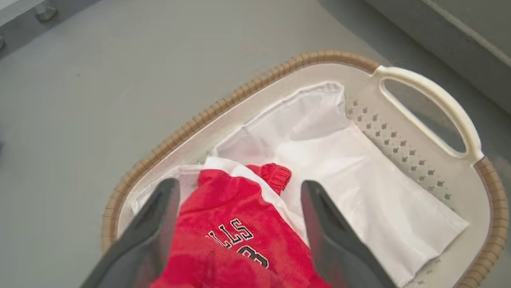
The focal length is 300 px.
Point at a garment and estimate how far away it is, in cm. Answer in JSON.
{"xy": [301, 134], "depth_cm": 35.0}
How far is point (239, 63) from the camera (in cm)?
47.2
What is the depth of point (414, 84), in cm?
25.6
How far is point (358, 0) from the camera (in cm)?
50.2
